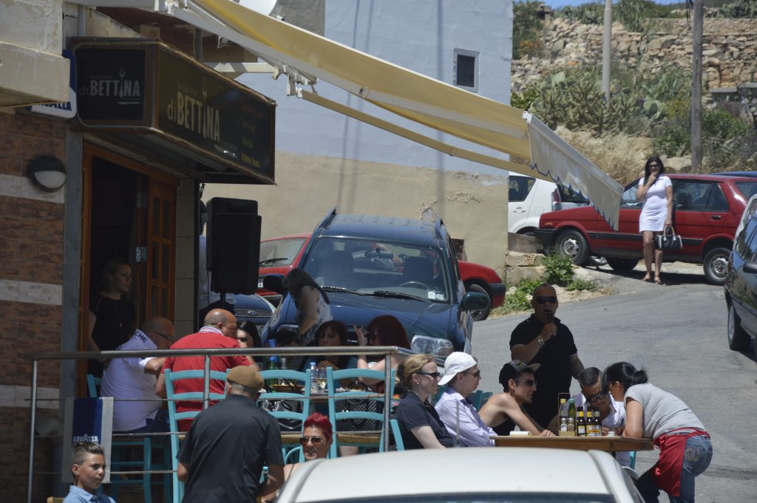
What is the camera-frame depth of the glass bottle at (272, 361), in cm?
1887.5
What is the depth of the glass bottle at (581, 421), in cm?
1700.0
